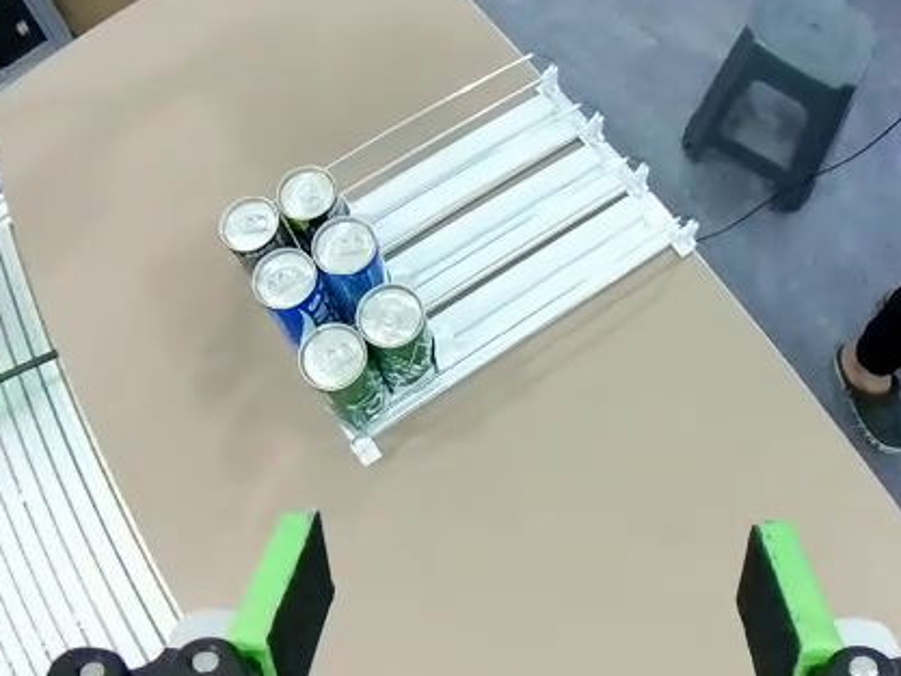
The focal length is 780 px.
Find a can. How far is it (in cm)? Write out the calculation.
Pixel: (333, 359)
Edge pixels: (322, 394), (367, 353)
Span in pixels = √((367 - 322)² + (394 - 353)²) = 61 px
Physical span ≈ 4.5 cm
Distance = focal length · physical span / span in pixels = 780 · 4.5 / 61 = 57.5 cm
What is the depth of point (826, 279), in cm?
173.9
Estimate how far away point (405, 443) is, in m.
0.683
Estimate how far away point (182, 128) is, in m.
0.803
